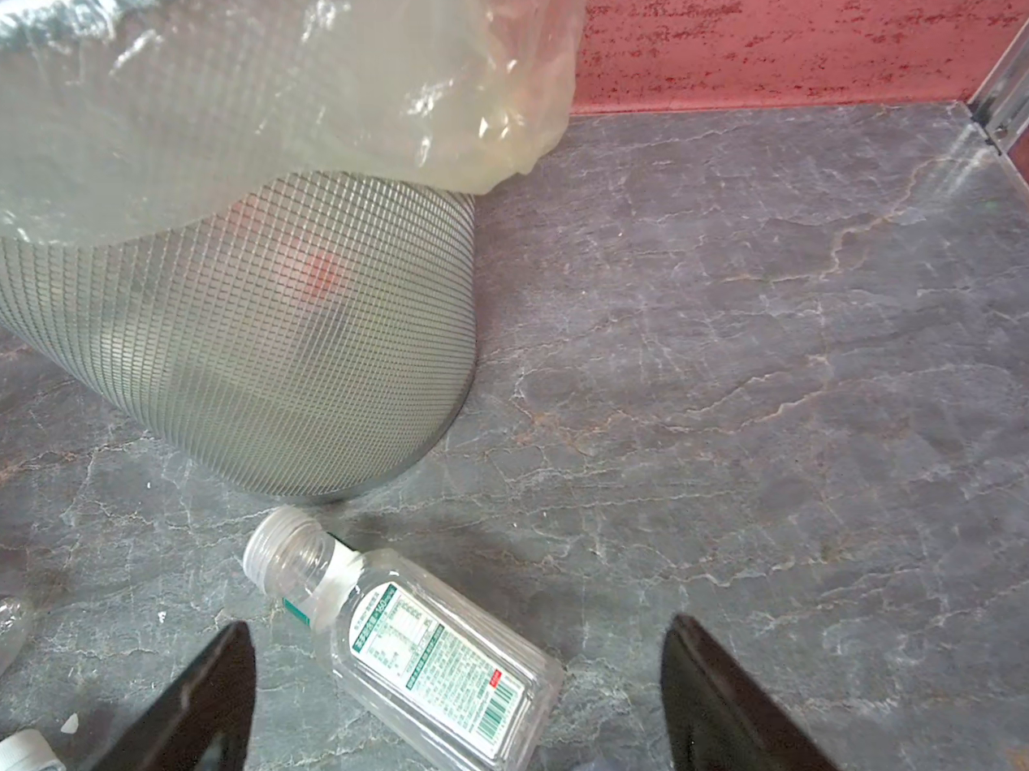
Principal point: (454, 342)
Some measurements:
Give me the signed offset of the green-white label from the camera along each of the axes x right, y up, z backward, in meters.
(-0.006, -0.130, -0.230)
